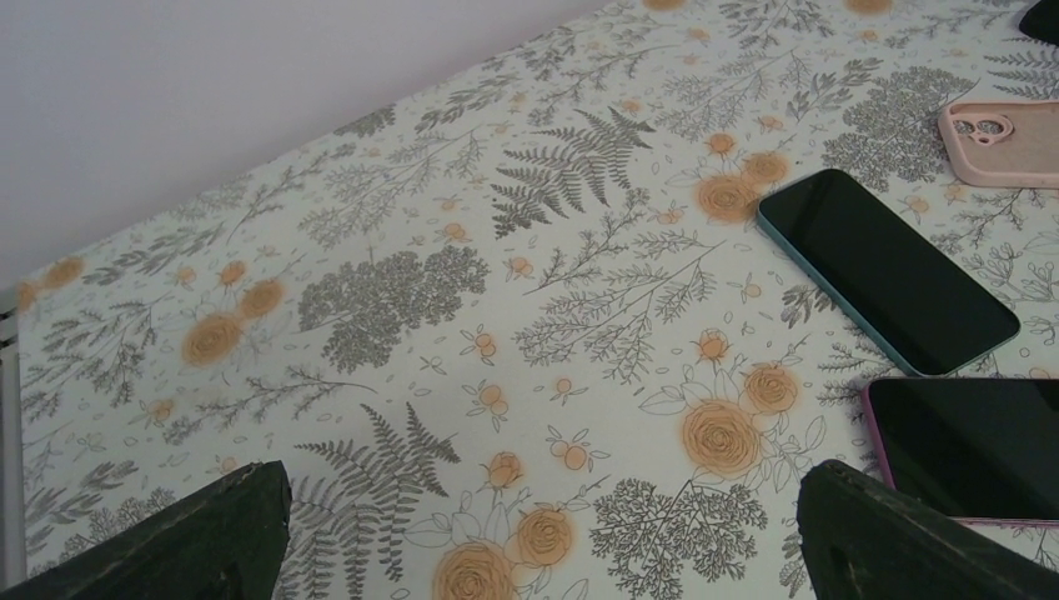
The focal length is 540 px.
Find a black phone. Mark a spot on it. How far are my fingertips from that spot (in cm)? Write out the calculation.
Where the fingertips would meet: at (542, 494), depth ≈ 9.5 cm
Black phone: at (924, 311), depth ≈ 30.3 cm
Ahead = object depth - fingertip depth = 30.3 - 9.5 = 20.8 cm
Right of the fingertips ≈ 22.1 cm
Down from the fingertips ≈ -2.7 cm
Total distance = √(ahead² + right² + down²) = √(20.8² + 22.1² + (-2.7)²) = 30.5 cm
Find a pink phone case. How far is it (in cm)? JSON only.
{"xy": [998, 134], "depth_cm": 37.9}
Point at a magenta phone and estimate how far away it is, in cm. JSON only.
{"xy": [964, 431], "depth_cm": 26.5}
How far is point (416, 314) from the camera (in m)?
0.351
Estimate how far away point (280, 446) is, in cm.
31.1
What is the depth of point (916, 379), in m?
0.281
